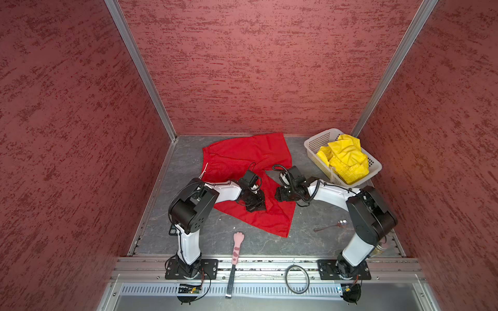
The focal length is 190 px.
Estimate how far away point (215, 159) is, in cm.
109.4
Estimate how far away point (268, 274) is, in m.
0.745
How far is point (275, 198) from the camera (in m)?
0.912
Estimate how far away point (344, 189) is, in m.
0.559
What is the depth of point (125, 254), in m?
0.823
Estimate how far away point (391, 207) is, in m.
0.914
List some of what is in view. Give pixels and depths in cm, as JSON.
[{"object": "black rubber ring", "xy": [307, 276], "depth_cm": 72.8}, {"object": "pink cat-paw handled knife", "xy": [238, 237], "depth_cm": 81.3}]
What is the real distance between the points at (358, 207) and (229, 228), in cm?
57.7
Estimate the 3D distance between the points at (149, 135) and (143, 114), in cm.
11.2
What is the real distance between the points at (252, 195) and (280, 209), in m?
0.181
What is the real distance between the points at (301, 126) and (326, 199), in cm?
67.7
